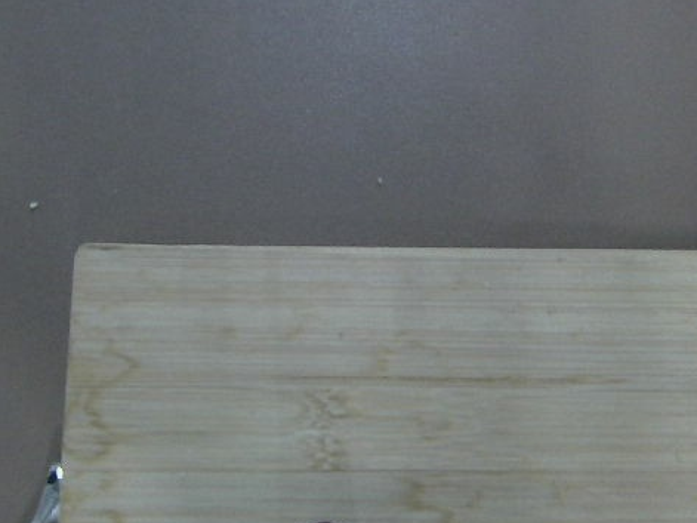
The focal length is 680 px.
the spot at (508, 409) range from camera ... 199 millimeters
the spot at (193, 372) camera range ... 192 millimeters
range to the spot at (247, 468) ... 189 millimeters
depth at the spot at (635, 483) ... 200 millimeters
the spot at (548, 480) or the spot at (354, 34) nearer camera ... the spot at (548, 480)
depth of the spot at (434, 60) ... 233 millimeters
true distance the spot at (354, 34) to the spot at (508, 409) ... 131 millimeters
